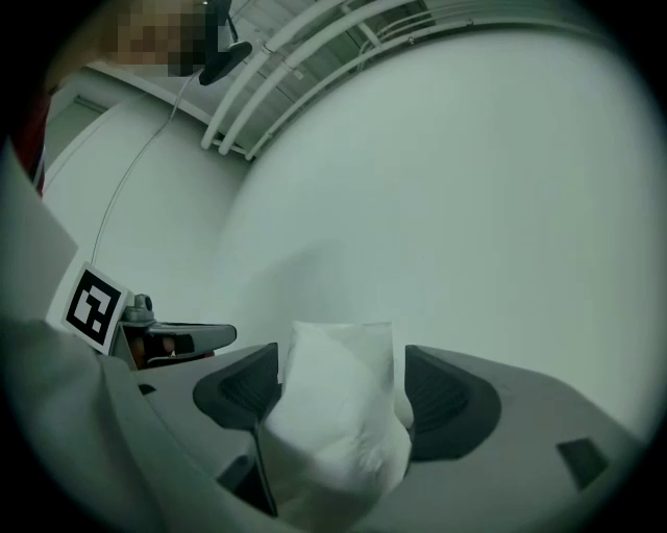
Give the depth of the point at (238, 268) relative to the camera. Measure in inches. 19.1
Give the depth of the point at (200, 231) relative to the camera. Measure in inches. 38.6
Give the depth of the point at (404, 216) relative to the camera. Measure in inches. 6.7
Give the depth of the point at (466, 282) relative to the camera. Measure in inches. 4.4
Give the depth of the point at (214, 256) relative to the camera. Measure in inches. 37.4
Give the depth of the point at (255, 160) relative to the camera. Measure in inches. 49.5
